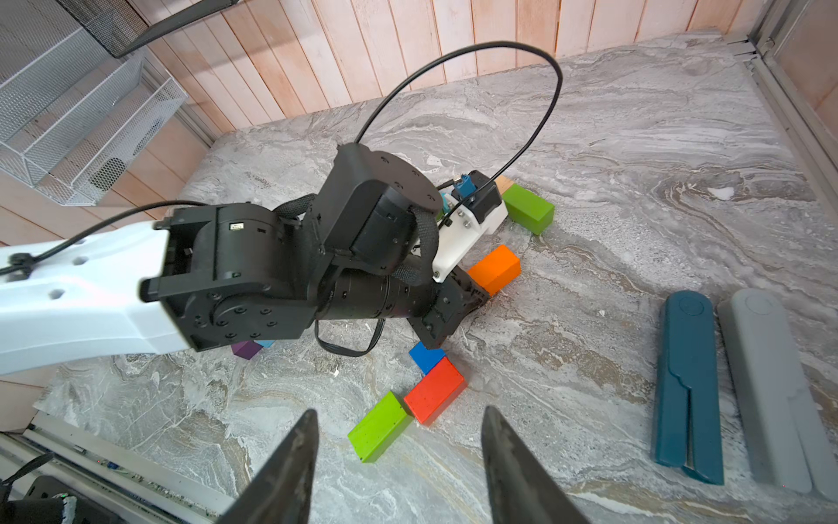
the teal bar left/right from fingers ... 23 centimetres right
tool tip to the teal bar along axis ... 11 centimetres
